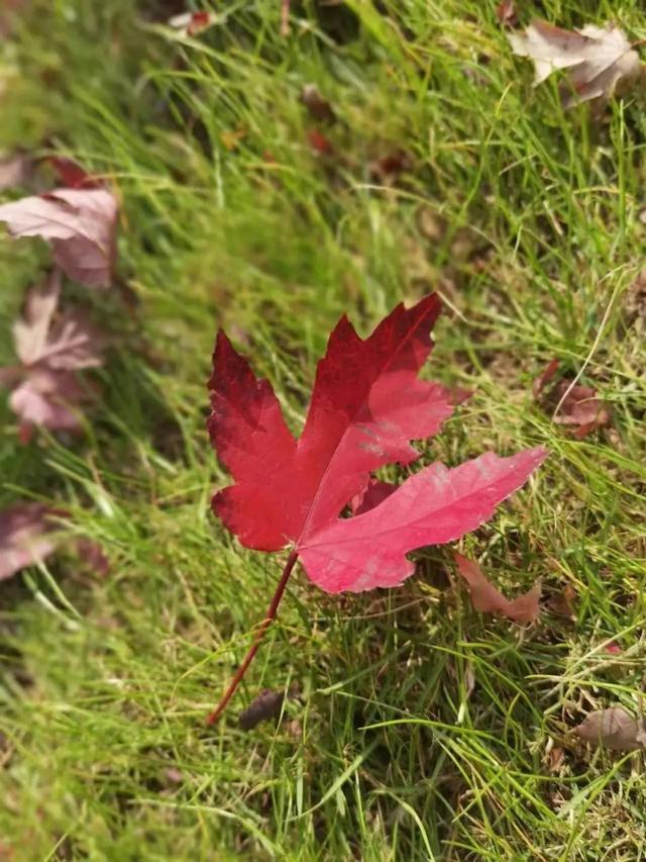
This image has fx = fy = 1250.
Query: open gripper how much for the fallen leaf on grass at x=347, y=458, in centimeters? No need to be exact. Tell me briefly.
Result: Best guess: 8 centimetres.
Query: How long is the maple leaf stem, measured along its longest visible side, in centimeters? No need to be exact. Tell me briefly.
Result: Looks like 5 centimetres.
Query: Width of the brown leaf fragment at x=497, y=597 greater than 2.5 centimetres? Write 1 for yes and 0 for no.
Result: 0
